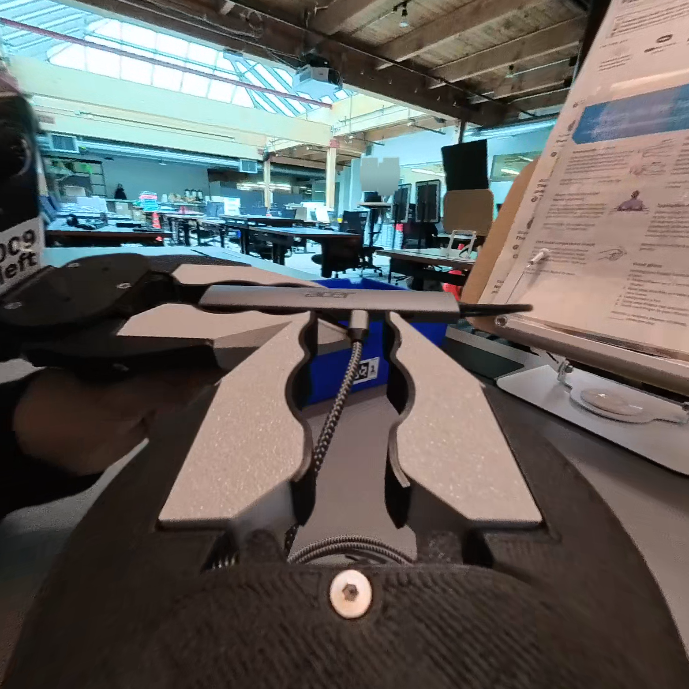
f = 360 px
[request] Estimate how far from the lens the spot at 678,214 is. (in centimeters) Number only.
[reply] 32.0
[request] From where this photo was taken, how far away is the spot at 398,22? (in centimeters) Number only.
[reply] 486.6
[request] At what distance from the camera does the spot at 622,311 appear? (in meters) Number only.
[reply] 0.323
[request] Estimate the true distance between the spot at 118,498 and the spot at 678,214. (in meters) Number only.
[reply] 0.454
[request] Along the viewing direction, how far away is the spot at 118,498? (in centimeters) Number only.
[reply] 6.6
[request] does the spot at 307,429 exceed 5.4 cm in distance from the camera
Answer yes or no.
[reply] Yes
